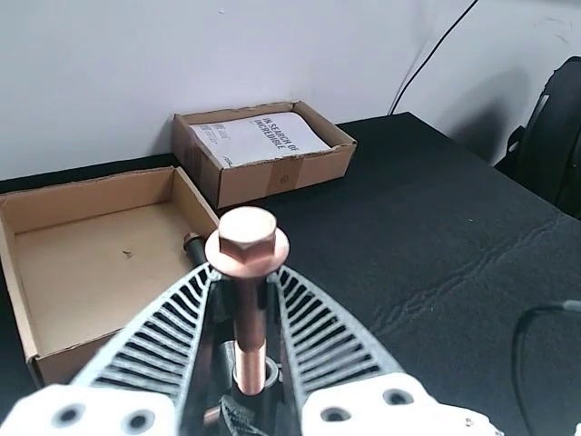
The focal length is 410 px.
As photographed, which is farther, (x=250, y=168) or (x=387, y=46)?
(x=387, y=46)

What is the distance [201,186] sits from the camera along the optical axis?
42.2 centimetres

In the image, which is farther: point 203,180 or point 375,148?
point 375,148

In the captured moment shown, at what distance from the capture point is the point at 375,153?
0.634 m

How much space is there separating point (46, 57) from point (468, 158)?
64.4 cm

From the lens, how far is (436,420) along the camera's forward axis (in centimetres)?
6.8

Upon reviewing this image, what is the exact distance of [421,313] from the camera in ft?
1.291

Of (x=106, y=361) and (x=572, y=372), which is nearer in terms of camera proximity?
(x=106, y=361)

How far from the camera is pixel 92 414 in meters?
0.066

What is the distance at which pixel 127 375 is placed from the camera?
81 millimetres

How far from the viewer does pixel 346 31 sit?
1.723ft

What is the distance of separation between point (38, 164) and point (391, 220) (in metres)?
0.384

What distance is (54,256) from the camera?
1.032ft

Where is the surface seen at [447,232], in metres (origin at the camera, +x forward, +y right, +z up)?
(0.516, 0.205, -0.025)

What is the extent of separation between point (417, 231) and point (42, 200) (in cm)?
39.5

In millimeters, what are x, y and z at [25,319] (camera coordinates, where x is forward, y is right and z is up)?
(255, -158, -66)

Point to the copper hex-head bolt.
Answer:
[247, 240]

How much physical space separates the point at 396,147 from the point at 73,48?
1.604 ft
